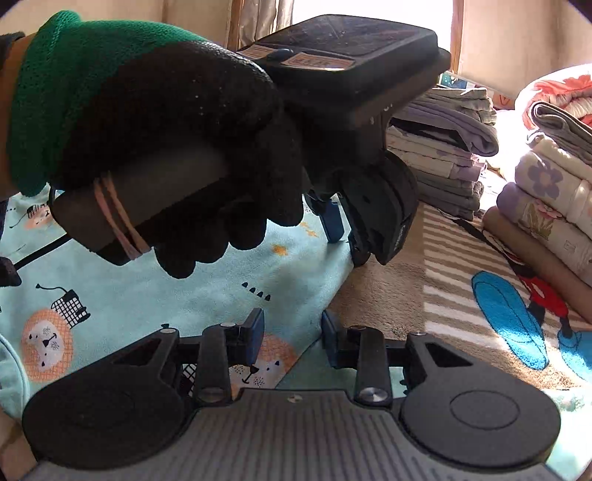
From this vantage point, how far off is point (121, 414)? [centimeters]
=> 4.2 cm
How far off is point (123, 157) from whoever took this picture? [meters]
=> 0.075 m
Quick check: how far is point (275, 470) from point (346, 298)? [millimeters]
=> 178 mm
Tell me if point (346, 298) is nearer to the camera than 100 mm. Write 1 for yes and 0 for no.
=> 0
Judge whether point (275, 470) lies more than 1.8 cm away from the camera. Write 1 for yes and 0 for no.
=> 1
